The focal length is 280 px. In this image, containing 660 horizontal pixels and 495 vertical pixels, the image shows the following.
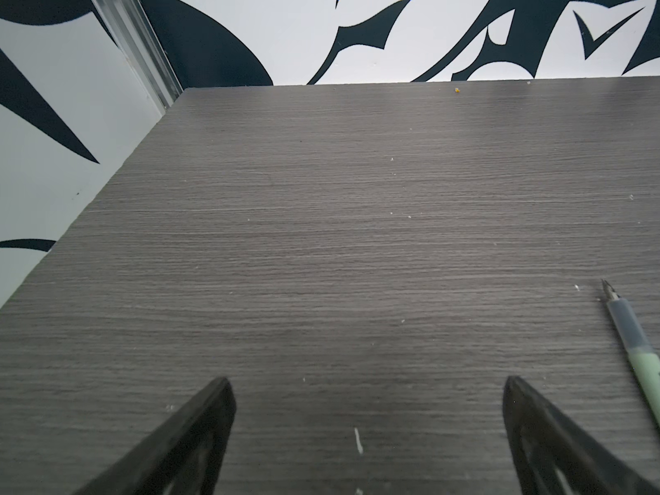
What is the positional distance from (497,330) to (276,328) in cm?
13.5

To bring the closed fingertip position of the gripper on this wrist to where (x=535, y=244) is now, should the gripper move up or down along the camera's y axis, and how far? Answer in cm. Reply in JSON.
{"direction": "up", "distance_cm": 4.9}

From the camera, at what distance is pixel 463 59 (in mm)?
358

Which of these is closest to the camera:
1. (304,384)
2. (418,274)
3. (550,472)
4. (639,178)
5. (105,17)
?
(550,472)

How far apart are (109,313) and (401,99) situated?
0.34m

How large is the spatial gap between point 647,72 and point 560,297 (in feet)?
1.43

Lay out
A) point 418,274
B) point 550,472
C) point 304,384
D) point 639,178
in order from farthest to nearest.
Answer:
point 639,178 → point 418,274 → point 304,384 → point 550,472

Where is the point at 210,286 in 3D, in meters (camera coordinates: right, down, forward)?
(-0.081, 0.025, 0.206)

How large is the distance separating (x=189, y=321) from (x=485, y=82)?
0.41 m

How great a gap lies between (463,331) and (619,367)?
8.3 centimetres

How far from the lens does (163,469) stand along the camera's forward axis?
0.242ft

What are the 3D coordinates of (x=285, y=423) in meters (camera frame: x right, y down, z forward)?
(-0.021, 0.084, 0.148)

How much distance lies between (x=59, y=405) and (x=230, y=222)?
137 mm

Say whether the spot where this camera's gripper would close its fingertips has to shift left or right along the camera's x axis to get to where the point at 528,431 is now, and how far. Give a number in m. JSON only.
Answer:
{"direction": "right", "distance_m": 0.047}

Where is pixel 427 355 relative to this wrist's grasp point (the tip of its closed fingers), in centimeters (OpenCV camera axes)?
(4.6, 1.1, 6.0)

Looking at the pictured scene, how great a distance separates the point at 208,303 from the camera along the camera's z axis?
0.20m

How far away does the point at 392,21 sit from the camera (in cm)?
34.2

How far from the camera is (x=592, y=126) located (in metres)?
0.26

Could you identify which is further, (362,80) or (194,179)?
(362,80)

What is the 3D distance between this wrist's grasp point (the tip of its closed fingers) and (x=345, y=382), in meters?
0.06

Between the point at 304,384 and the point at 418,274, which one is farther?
the point at 418,274

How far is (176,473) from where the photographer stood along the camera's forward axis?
7.8 centimetres

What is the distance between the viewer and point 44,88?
12.10 inches

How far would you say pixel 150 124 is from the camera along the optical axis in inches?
16.71

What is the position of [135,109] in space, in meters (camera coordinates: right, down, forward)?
(-0.258, -0.175, 0.403)

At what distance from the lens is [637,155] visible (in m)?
0.23

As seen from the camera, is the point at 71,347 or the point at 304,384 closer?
the point at 304,384
